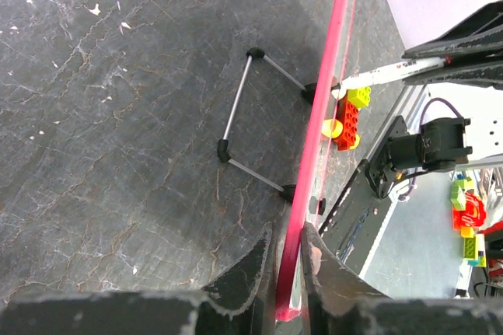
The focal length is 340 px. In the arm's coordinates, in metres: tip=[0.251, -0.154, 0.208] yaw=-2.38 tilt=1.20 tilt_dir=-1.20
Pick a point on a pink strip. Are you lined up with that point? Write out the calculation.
Pink strip: at (320, 102)
Spot straight below the gripper: (126, 234)
Error right in the image ≈ 0.004 m
Error up in the image ≈ 0.055 m
Image right, in the arm's axes = (cos(yaw), sin(yaw)) = (cos(-2.38), sin(-2.38)) = (-0.724, -0.690)
Image up, in the arm's axes = (-sin(yaw), cos(yaw)) = (0.690, -0.724)
Move = error right × image right + error up × image up = 0.004 × (-0.724, -0.690) + 0.055 × (0.690, -0.724) = (0.035, -0.043) m
Goal = tip + move = (0.251, -0.154) + (0.035, -0.043) = (0.286, -0.197) m
Length of the move = √(0.035² + (-0.043)²) = 0.055 m
Lined up (within 0.02 m)? 0.055 ≥ 0.02, so no
